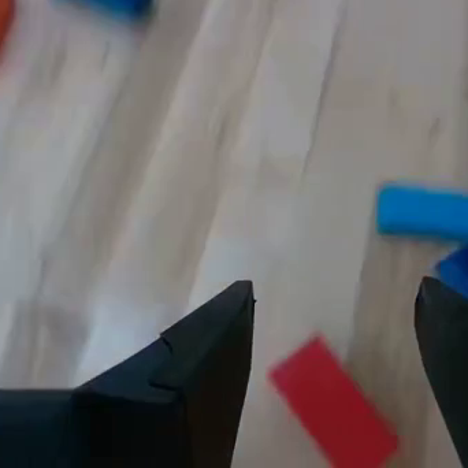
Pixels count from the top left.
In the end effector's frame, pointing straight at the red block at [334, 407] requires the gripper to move down.
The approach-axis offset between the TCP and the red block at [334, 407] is 59 mm.
